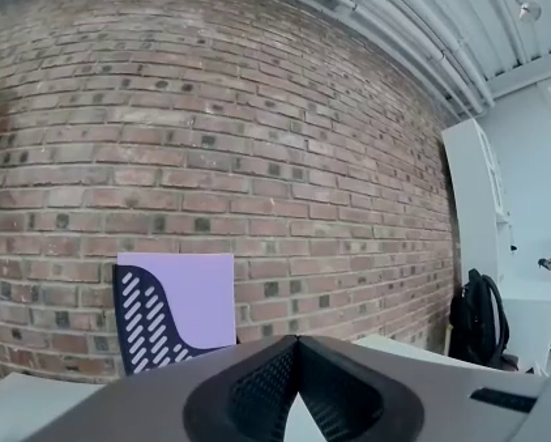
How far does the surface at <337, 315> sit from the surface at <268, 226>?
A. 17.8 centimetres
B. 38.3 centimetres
B
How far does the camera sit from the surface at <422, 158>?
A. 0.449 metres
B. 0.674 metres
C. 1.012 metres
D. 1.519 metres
C
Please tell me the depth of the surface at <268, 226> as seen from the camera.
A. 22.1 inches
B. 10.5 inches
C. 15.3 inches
A
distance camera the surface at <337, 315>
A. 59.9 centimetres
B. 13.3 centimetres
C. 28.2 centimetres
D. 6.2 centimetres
A
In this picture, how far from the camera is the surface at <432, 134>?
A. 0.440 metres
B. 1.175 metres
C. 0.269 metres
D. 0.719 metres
B
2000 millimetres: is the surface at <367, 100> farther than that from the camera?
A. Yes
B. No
B
